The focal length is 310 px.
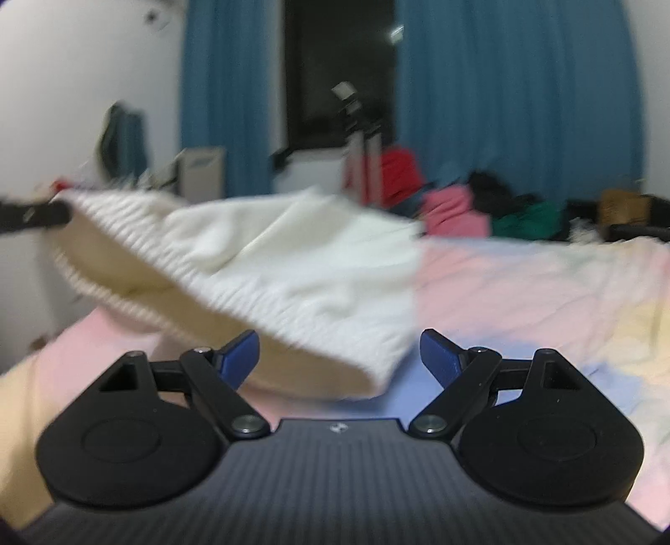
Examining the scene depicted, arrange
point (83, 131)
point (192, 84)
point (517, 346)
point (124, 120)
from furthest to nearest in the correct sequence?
point (192, 84)
point (124, 120)
point (83, 131)
point (517, 346)

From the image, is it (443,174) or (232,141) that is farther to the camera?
(232,141)

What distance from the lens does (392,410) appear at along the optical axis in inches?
10.16

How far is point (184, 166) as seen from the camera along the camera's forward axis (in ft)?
4.11

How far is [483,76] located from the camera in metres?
1.32

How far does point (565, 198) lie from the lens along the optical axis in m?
1.33

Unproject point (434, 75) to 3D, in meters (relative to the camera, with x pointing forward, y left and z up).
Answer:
(1.400, -0.508, 0.981)

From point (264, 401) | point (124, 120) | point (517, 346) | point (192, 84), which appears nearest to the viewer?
point (264, 401)

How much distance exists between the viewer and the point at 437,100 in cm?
144.2

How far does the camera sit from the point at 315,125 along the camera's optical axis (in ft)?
6.11

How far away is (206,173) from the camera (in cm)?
141.0

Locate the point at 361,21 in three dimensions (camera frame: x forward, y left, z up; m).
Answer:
(1.529, -0.145, 1.482)

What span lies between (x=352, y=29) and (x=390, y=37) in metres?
0.25

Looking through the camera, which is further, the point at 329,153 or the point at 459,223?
the point at 329,153

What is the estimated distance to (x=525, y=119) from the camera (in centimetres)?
131.0

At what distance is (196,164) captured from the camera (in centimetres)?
132.9

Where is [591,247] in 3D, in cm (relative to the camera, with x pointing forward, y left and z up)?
(56.7, -60.1, 3.2)

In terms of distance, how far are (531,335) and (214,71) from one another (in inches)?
89.27

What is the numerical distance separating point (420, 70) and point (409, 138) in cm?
39.7

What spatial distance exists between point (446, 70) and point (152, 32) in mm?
1989

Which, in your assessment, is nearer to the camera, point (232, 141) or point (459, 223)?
point (459, 223)

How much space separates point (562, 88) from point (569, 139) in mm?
279

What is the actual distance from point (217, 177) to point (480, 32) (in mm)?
1619
